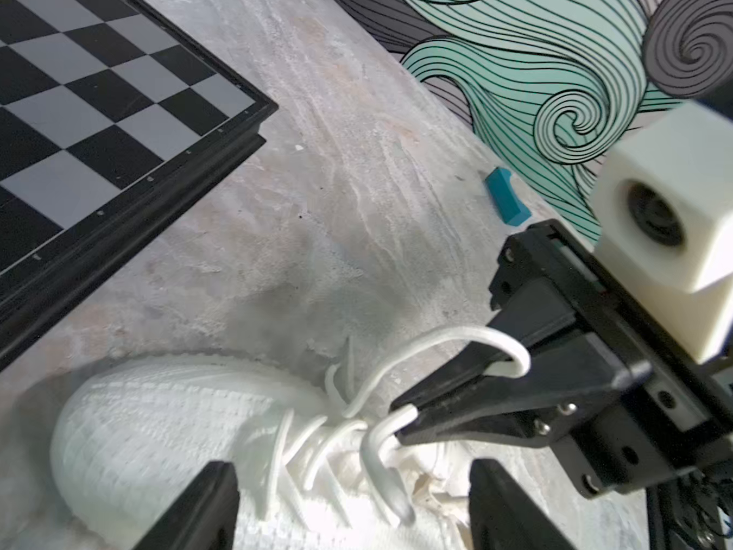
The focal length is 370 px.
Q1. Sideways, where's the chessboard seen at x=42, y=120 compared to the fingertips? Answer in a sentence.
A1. I need to move sideways to line up with the chessboard seen at x=42, y=120, and the move is 171 mm to the left.

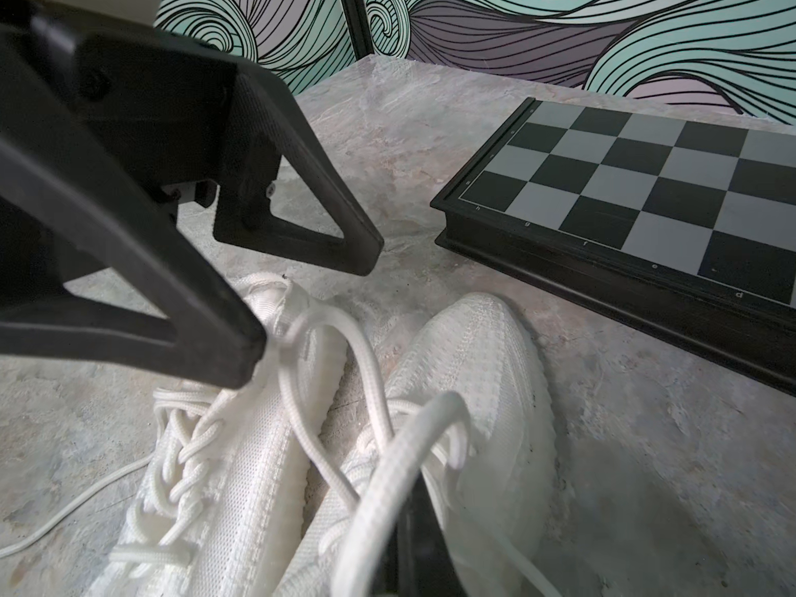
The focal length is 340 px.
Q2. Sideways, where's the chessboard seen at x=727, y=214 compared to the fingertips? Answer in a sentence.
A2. I need to move sideways to line up with the chessboard seen at x=727, y=214, and the move is 189 mm to the right.

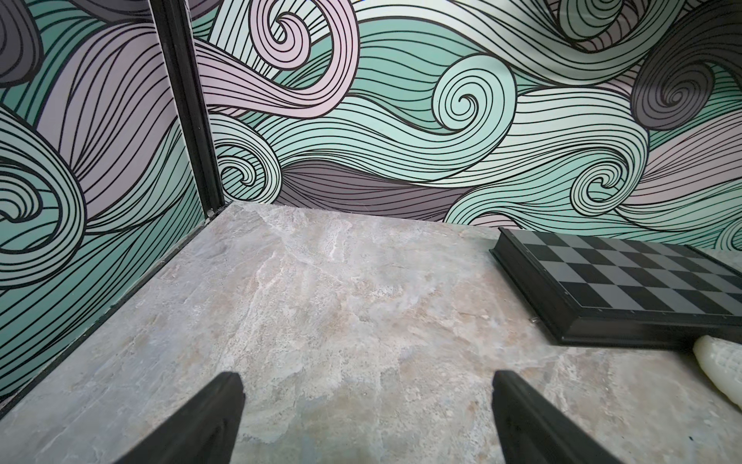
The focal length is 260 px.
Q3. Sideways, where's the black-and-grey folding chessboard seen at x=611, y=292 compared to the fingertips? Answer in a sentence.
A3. I need to move sideways to line up with the black-and-grey folding chessboard seen at x=611, y=292, and the move is 276 mm to the right.

